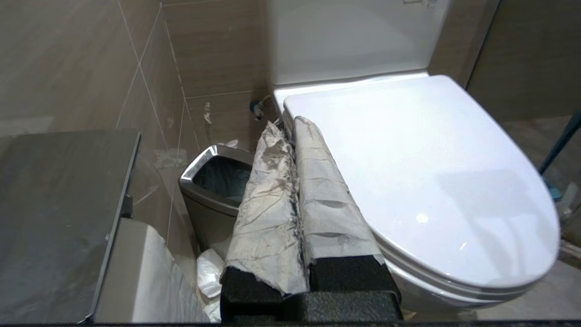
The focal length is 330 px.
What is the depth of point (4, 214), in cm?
22.6
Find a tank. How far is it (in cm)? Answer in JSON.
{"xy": [355, 13], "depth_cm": 71.8}
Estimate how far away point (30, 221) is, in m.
0.22
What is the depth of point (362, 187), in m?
0.56
